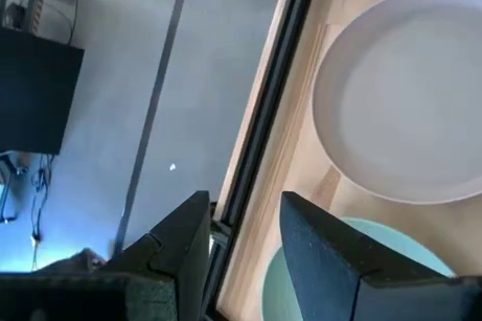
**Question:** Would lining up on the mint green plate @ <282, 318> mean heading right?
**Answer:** Yes

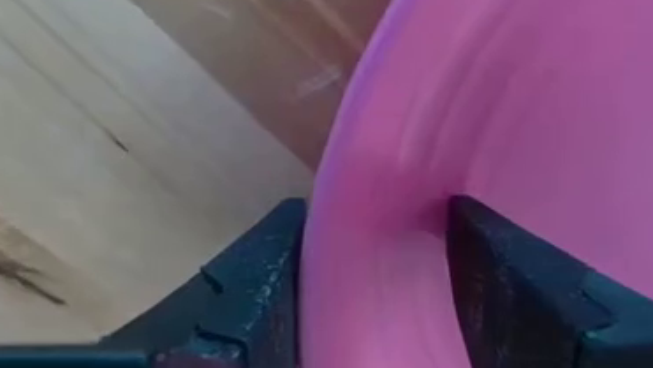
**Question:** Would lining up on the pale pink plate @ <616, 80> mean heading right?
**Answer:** Yes

